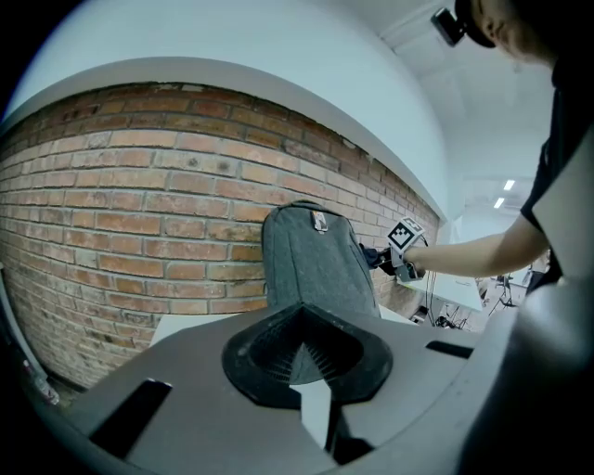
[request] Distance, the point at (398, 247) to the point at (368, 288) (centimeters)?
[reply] 12.9 centimeters
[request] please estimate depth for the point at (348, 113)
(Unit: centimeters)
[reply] 33.4 centimeters
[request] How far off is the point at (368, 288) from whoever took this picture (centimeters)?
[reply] 29.1 centimeters
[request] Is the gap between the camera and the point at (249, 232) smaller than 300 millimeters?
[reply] nope
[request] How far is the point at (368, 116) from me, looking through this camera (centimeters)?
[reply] 37.0 centimeters
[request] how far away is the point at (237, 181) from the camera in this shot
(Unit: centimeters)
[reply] 35.7 centimeters
